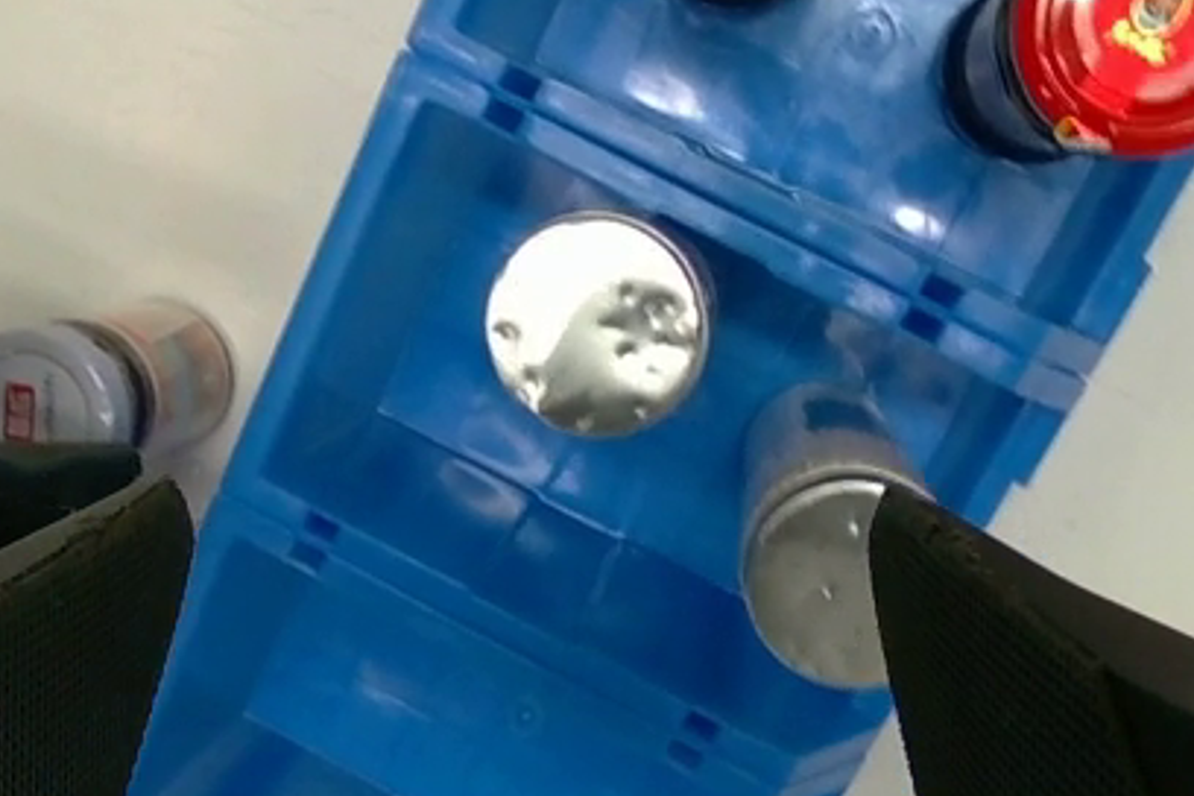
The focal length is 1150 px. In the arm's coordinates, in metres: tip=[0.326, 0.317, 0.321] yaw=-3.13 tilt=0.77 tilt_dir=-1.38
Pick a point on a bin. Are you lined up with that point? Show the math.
Bin: pixel (487, 747)
Where the gripper would land if lowered straight down: (651, 372)
Gap right in the picture ≈ -0.083 m
Gap up in the picture ≈ -0.181 m
Picture right, in the arm's axes = (cos(yaw), sin(yaw)) = (cos(-3.13), sin(-3.13)) = (-1.000, -0.012)
Picture up, in the arm's axes = (-sin(yaw), cos(yaw)) = (0.012, -1.000)
Move = gap right × picture right + gap up × picture up = -0.083 × (-1.000, -0.012) + (-0.181) × (0.012, -1.000) = (0.081, 0.182) m
Target = tip + move = (0.326, 0.317) + (0.081, 0.182) = (0.407, 0.499) m
Length of the move = √(0.081² + 0.182²) = 0.199 m
Lined up (within 0.02 m)? 0.199 ≥ 0.02, so no
